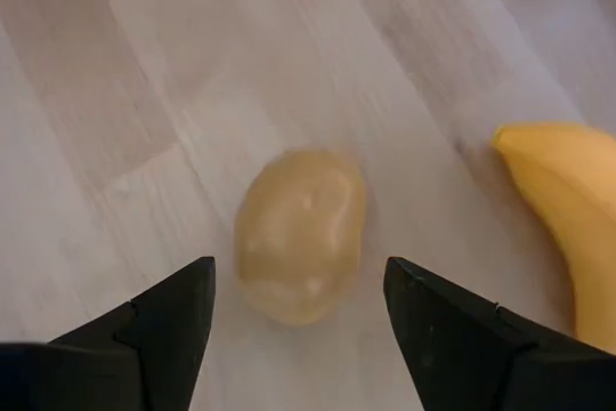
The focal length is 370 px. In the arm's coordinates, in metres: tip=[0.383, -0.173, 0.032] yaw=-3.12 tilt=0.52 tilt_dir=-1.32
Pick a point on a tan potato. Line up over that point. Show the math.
Tan potato: pixel (299, 233)
Where the gripper would land: (303, 273)
Offset right in the picture ≈ -0.001 m
Offset up in the picture ≈ 0.012 m
Picture right, in the arm's axes = (cos(yaw), sin(yaw)) = (cos(-3.12), sin(-3.12)) = (-1.000, -0.022)
Picture up, in the arm's axes = (-sin(yaw), cos(yaw)) = (0.022, -1.000)
Move = offset right × picture right + offset up × picture up = -0.001 × (-1.000, -0.022) + 0.012 × (0.022, -1.000) = (0.001, -0.012) m
Target = tip + move = (0.383, -0.173) + (0.001, -0.012) = (0.384, -0.185) m
Distance to move = √(0.001² + (-0.012)²) = 0.012 m
Lined up before the move (within 0.02 m)? 0.012 < 0.02, so yes
